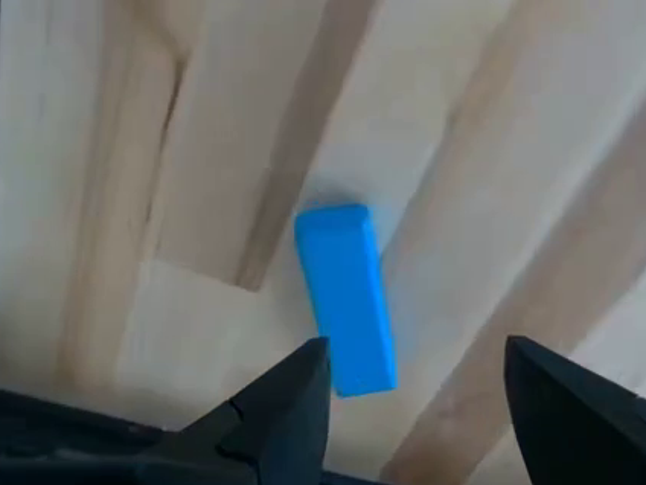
(1) Check whether the width of the blue block is under 50 millimetres. True or false?
Solution: true
(2) How far off is the blue block from whoever took this picture?
Solution: 160 millimetres
